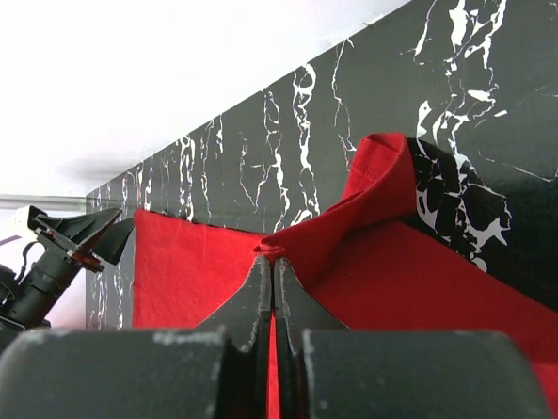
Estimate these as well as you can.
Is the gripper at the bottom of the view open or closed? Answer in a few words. It looks closed.
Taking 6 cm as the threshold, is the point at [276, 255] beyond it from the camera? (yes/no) yes
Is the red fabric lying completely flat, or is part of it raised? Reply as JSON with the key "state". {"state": "partly raised"}
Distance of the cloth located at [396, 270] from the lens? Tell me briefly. The range from the camera to the cloth located at [396, 270] is 20.5 cm.
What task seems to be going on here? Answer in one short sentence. Robot grippers seem to be handling or folding a red cloth on a black marbled surface.
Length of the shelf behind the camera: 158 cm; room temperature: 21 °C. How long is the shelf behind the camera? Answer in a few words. 158 cm
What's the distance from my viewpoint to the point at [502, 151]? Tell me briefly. The estimated depth of the point at [502, 151] from the camera is 19.4 cm.
